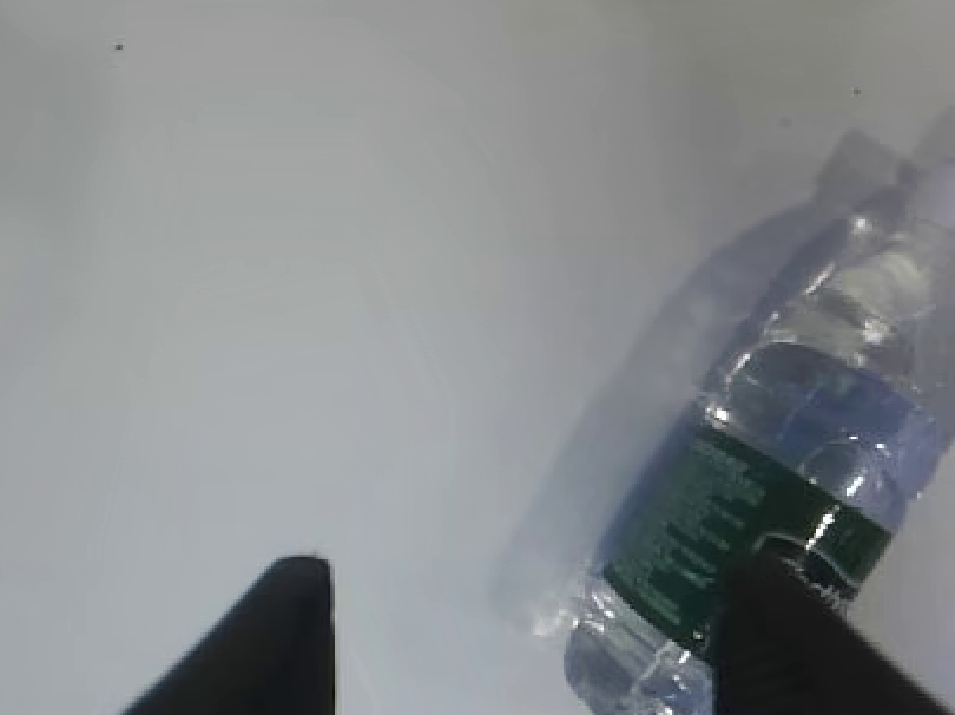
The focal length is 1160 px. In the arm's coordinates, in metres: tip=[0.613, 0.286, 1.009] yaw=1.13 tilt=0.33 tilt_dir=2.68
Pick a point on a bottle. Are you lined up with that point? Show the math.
Bottle: pixel (819, 428)
Going straight down, the gripper lands at: (508, 407)
Offset right in the picture ≈ 0.080 m
Offset up in the picture ≈ 0.001 m
Picture right, in the arm's axes = (cos(yaw), sin(yaw)) = (cos(1.13), sin(1.13)) = (0.427, 0.904)
Picture up, in the arm's axes = (-sin(yaw), cos(yaw)) = (-0.904, 0.427)
Move = offset right * picture right + offset up * picture up = 0.080 * (0.427, 0.904) + 0.001 * (-0.904, 0.427) = (0.033, 0.073) m
New position = tip + move = (0.613, 0.286) + (0.033, 0.073) = (0.646, 0.359) m
Distance to move = sqrt(0.033^2 + 0.073^2) = 0.080 m
Lined up (within 0.02 m)? 0.080 >= 0.02, so no
